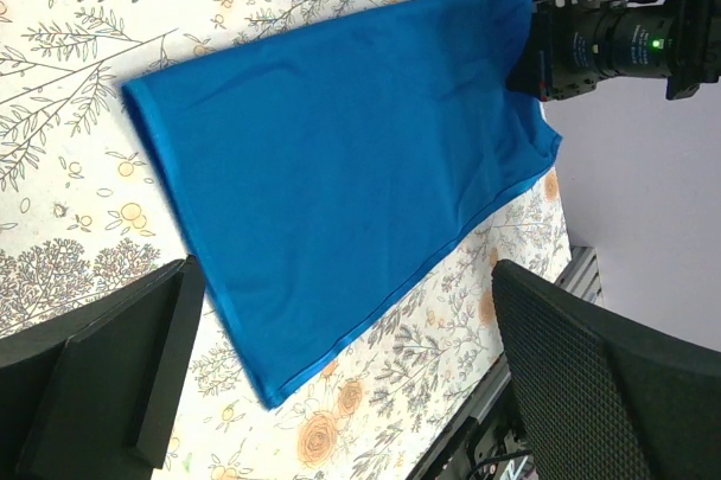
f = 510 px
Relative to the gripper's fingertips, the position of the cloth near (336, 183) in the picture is higher.
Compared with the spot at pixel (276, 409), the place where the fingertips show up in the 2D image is higher.
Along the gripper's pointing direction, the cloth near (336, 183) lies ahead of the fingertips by 0.18 m.
